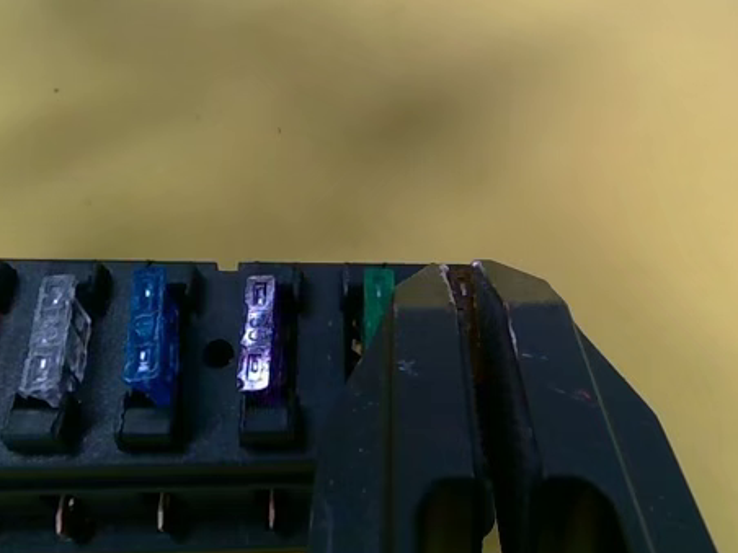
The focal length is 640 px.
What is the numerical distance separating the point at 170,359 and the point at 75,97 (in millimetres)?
99

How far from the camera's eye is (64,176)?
15.4cm

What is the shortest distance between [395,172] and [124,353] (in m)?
0.08

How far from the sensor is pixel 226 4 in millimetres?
184

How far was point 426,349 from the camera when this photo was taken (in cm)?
7.1

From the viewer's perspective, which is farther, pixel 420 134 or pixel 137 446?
pixel 420 134

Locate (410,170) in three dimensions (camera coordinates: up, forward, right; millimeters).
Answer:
(27, 160, 10)

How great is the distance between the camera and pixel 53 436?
9.5 cm

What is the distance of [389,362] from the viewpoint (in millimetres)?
71

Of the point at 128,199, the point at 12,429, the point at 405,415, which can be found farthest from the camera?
the point at 128,199

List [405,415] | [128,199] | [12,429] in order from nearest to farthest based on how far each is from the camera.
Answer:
[405,415]
[12,429]
[128,199]

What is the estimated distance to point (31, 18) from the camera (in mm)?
177

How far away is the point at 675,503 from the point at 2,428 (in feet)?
0.30

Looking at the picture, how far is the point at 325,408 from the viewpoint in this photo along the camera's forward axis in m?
0.10

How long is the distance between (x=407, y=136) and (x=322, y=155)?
0.90 inches

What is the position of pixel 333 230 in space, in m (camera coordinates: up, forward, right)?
(0.011, 0.151, -0.008)

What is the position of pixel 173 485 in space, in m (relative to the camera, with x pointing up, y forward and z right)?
(-0.031, 0.101, -0.029)

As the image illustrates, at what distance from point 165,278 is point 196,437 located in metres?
0.03

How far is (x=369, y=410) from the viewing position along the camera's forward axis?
0.07 metres

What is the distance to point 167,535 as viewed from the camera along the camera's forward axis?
0.11 m

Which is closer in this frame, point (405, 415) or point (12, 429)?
point (405, 415)

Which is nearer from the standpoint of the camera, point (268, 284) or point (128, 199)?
point (268, 284)
